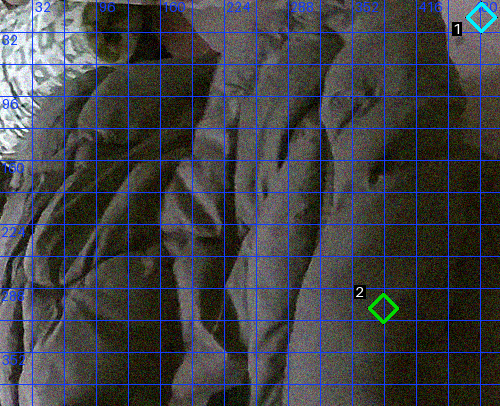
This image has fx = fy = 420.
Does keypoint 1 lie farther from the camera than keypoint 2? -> yes
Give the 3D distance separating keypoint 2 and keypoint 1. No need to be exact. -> 327 millimetres
